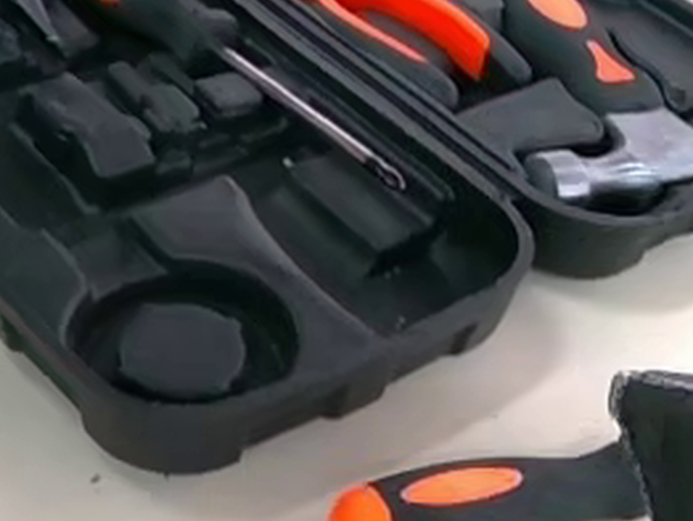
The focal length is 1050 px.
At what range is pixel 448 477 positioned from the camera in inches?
9.19

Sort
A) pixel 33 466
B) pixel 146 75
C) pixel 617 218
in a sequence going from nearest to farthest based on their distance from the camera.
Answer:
1. pixel 33 466
2. pixel 617 218
3. pixel 146 75

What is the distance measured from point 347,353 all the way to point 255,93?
0.118 metres

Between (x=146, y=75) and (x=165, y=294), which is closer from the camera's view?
(x=165, y=294)

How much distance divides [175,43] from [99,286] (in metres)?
0.122

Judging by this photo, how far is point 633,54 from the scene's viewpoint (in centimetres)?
39.3

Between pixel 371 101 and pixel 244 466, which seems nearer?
pixel 244 466

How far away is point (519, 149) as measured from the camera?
1.117ft

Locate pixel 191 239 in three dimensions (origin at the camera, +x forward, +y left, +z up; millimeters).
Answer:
(282, 41, 6)

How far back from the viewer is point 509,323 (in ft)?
1.025

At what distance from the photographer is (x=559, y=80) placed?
370mm

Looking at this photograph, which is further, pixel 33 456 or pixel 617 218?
pixel 617 218

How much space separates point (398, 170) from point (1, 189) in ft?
0.386

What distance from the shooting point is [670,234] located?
1.079ft

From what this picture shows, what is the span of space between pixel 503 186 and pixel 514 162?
1.6 cm

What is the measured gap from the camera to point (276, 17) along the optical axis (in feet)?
1.228

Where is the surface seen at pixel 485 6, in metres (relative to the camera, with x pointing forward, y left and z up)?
(0.403, -0.049, 0.091)

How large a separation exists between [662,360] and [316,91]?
135mm

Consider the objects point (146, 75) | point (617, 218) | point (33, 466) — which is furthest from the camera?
point (146, 75)

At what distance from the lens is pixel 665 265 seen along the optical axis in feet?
1.136

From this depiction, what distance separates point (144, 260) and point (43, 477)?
6.6cm

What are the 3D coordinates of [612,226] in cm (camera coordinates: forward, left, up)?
(30.7, -7.3, 0.9)

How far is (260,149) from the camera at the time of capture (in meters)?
0.336
